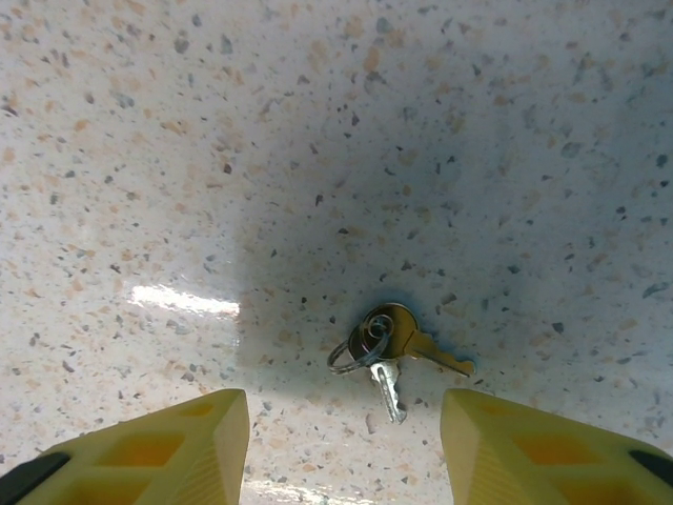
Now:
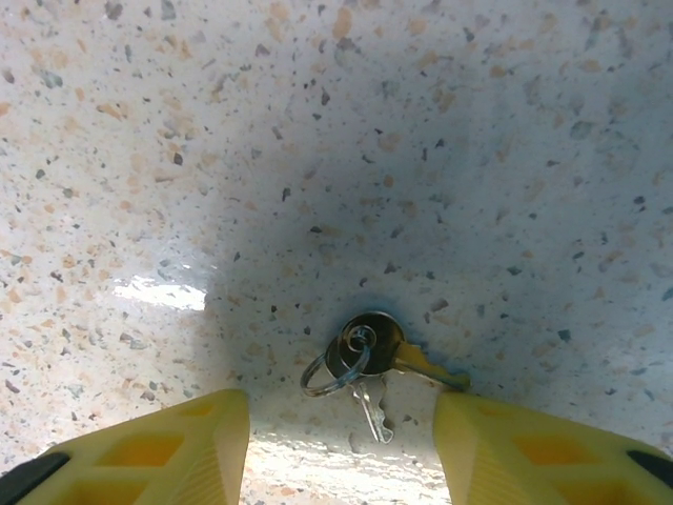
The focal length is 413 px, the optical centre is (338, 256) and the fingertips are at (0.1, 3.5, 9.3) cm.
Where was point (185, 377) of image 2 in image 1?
[222, 360]
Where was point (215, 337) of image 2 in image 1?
[250, 324]
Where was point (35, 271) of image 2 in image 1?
[96, 264]
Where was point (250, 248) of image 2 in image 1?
[286, 246]
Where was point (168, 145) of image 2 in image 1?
[220, 157]
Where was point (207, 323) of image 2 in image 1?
[244, 312]
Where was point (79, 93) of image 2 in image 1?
[147, 112]
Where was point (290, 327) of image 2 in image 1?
[318, 316]
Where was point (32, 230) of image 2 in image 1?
[97, 228]
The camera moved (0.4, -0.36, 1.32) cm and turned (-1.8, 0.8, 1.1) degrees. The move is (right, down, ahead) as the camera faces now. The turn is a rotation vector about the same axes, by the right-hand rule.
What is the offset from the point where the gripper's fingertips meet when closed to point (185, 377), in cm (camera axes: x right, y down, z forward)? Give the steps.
Match in image 1: (222, 360)
Lens distortion: small
Without the rotation = (222, 360) rotated by (1.8, -0.8, -1.1) degrees = (219, 349)
Disparity in x = 219 - 185 = 34 px
Pixels from centre = 219 - 338 = -119 px
Depth = (focal length * move right - pixels from centre * move ahead) / disparity = (413 * 0.4 - (-119) * 1.32) / 34 = (165.2 - (-157.08)) / 34 = 322.28 / 34 = 9.5 cm
Right of the camera = (x - centre x) * depth / focal length = (185 - 338) * 9.5 / 413 = -3.5 cm
Down from the camera = (y - centre y) * depth / focal length = (377 - 256) * 9.5 / 413 = 2.8 cm
Offset = (right, down, depth) - fingertips = (-3.5, 2.8, 9.5) - (0.1, 3.5, 9.3) = (-3.6, -0.7, 0.2) cm
Between the fingers? maybe
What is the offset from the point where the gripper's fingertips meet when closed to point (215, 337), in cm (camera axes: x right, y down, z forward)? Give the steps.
Match in image 1: (250, 324)
Lens distortion: small
Without the rotation = (250, 324) rotated by (1.8, -0.8, -1.1) degrees = (246, 313)
Disparity in x = 246 - 215 = 31 px
Pixels from centre = 246 - 338 = -92 px
Depth = (focal length * move right - pixels from centre * move ahead) / disparity = (413 * 0.4 - (-92) * 1.32) / 31 = (165.2 - (-121.44)) / 31 = 286.64 / 31 = 9.2 cm
Right of the camera = (x - centre x) * depth / focal length = (215 - 338) * 9.2 / 413 = -2.7 cm
Down from the camera = (y - centre y) * depth / focal length = (337 - 256) * 9.2 / 413 = 1.8 cm
Offset = (right, down, depth) - fingertips = (-2.7, 1.8, 9.2) - (0.1, 3.5, 9.3) = (-2.8, -1.7, -0.1) cm
Between the fingers? maybe
